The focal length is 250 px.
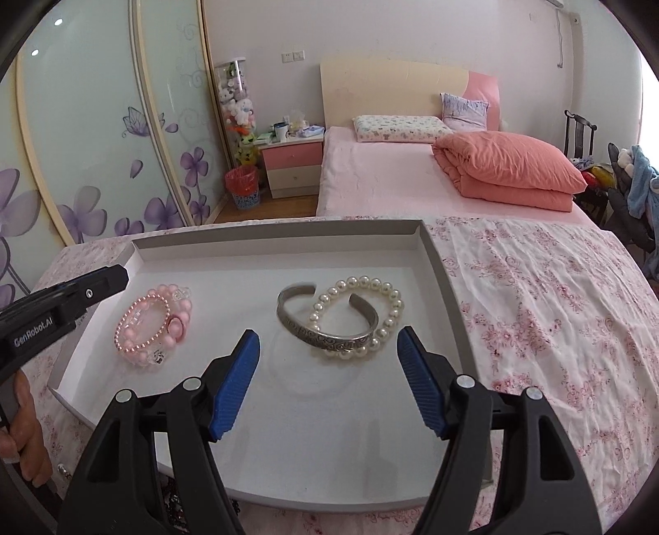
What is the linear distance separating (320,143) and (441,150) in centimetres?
82.6

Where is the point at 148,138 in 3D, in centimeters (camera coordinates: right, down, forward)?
(-99.9, -71.0, 100.8)

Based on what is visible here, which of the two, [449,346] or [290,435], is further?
[449,346]

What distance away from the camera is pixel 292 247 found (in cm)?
23.4

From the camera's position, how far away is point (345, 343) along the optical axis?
0.515 ft

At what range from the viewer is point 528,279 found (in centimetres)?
19.2

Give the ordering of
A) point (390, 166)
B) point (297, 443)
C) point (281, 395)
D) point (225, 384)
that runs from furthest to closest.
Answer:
point (390, 166) > point (281, 395) > point (297, 443) > point (225, 384)

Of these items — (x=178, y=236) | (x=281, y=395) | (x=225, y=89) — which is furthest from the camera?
(x=225, y=89)

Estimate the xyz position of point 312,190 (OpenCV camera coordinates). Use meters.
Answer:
(-0.121, -0.572, 1.846)

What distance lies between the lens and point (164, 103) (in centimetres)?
104.4

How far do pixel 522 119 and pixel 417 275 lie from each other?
2596 millimetres

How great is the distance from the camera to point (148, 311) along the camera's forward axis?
19.3cm

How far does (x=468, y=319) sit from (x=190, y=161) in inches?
70.96

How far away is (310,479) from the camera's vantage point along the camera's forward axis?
102 millimetres

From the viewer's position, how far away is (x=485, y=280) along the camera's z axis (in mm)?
198

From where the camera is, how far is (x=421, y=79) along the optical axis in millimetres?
1449

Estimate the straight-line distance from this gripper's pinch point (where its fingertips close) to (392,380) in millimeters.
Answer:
53

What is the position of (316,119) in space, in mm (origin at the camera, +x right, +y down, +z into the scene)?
(-100, -1182, 1793)

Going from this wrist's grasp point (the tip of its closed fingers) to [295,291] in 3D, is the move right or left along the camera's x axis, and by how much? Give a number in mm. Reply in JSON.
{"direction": "left", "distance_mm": 27}

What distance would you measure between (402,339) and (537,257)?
224 mm

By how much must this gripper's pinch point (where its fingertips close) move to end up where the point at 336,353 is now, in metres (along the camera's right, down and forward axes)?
(0.004, 0.020, 0.030)

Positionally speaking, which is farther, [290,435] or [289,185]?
[289,185]

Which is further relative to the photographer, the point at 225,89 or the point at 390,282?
the point at 225,89

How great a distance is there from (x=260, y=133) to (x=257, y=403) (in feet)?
7.013

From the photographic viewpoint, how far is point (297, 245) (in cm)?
23.3

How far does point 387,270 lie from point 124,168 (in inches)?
52.55

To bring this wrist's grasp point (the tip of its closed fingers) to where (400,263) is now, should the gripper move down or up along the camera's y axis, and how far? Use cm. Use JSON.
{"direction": "up", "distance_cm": 4.0}
